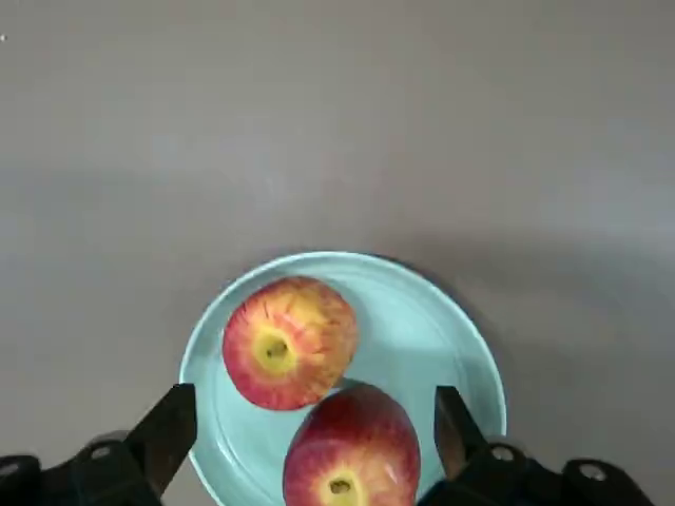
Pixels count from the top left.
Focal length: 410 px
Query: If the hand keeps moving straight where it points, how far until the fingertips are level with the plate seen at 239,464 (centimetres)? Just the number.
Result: 10.3
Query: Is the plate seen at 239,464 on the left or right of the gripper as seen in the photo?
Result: left
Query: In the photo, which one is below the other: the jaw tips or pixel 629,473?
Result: pixel 629,473
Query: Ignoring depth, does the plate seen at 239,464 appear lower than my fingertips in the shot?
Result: yes
